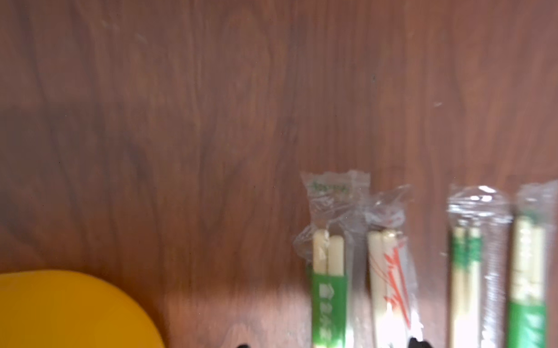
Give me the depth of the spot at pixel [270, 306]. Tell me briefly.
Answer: The distance between the lens and the spot at pixel [270, 306] is 126 mm.
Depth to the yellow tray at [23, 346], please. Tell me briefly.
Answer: The range from the camera to the yellow tray at [23, 346] is 102 mm.
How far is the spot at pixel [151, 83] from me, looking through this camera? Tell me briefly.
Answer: The z-distance from the camera to the spot at pixel [151, 83] is 126 mm.
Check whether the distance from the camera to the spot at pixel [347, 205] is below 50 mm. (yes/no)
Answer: no
